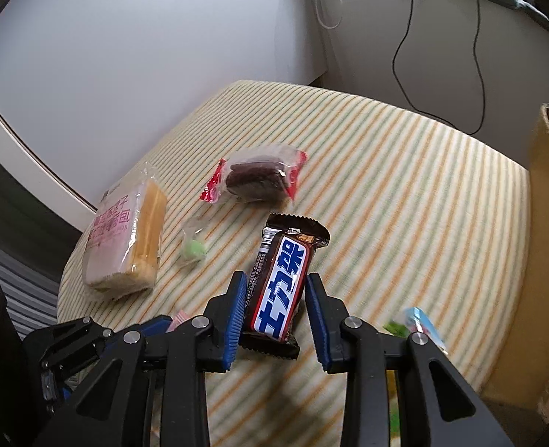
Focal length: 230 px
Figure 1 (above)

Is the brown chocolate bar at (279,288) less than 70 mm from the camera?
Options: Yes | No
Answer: No
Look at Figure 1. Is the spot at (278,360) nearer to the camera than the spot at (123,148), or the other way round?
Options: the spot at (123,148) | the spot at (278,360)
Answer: the spot at (278,360)
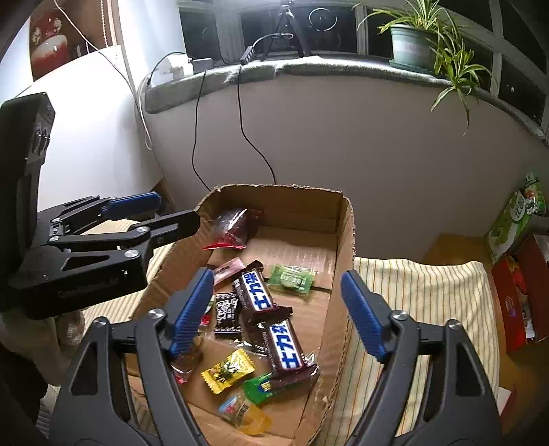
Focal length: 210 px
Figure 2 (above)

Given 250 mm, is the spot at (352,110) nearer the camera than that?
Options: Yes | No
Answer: No
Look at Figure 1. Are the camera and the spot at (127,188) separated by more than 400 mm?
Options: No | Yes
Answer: No
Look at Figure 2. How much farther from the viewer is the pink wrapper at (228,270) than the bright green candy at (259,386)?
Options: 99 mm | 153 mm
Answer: 99 mm
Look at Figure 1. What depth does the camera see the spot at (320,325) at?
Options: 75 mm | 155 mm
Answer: 75 mm
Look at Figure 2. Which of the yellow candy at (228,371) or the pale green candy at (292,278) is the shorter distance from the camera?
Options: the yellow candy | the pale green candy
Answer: the yellow candy
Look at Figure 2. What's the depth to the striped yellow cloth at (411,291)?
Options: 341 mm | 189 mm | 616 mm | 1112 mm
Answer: 189 mm
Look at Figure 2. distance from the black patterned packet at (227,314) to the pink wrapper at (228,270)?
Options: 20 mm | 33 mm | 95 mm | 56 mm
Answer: 56 mm
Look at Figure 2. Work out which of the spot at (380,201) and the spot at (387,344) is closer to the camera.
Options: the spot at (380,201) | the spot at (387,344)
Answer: the spot at (387,344)
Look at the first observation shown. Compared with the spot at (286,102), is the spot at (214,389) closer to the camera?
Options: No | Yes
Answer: Yes
